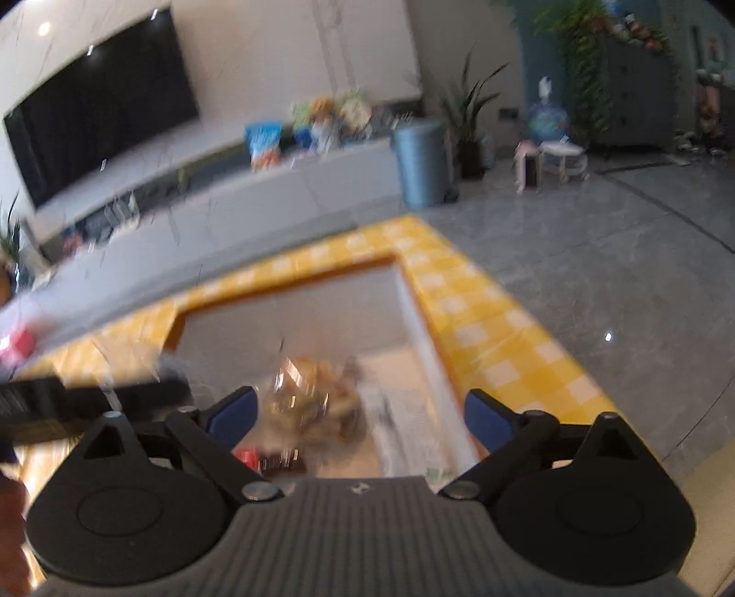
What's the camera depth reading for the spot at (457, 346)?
1.2 feet from the camera.
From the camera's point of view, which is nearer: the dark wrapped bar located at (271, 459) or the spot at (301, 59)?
The dark wrapped bar located at (271, 459) sits closer.
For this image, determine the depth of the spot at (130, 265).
Estimated at 5.2 feet.
